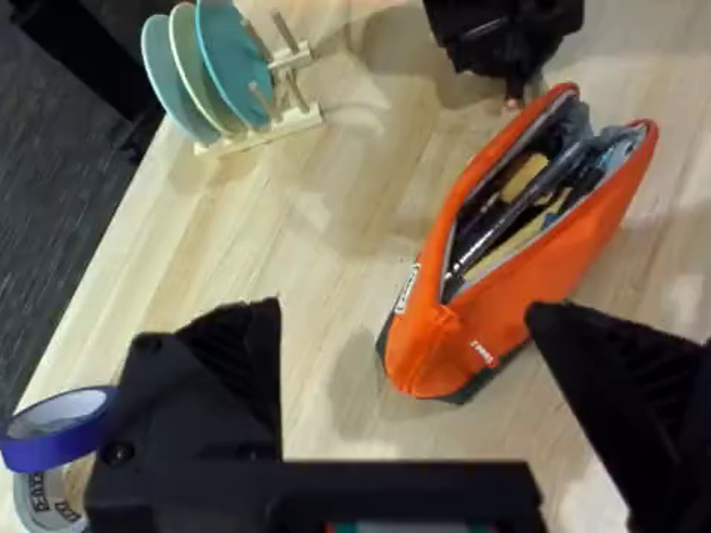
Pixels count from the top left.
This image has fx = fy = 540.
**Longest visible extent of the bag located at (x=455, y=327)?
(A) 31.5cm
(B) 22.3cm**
B

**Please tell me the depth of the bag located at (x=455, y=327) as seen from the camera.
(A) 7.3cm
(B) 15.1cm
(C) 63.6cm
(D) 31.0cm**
D

